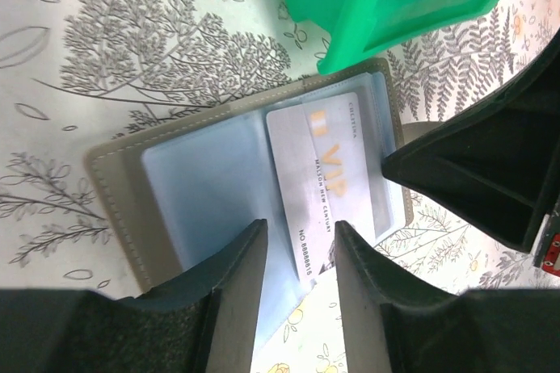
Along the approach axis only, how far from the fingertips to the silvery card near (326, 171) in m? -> 0.037
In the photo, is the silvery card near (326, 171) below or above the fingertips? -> above
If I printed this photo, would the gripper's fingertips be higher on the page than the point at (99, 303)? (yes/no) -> yes
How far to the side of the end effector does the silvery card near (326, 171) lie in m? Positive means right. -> 0.012
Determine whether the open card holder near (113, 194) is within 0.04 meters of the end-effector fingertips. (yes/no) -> no
